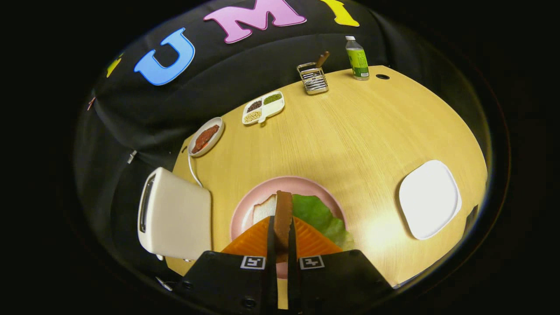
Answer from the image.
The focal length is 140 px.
The point at (x=250, y=97): less than 10 in from camera? Write 1 for yes and 0 for no.
0

Depth ordering question: the point at (x=360, y=127) in front of the point at (x=333, y=252) relative to the camera? Write 1 for yes and 0 for no.
0

The point at (x=197, y=107) and the point at (x=402, y=173): which one is nearer to the camera?
It looks like the point at (x=402, y=173) is nearer.

How far into the scene is the point at (x=301, y=75), counting from the camera?
Somewhere near 13.6 in.

How far apart, point to point, are the point at (x=197, y=107) and the point at (x=333, y=252)?
Approximately 30.1 in.

what depth is the point at (x=233, y=113) at
22.3 in or so.

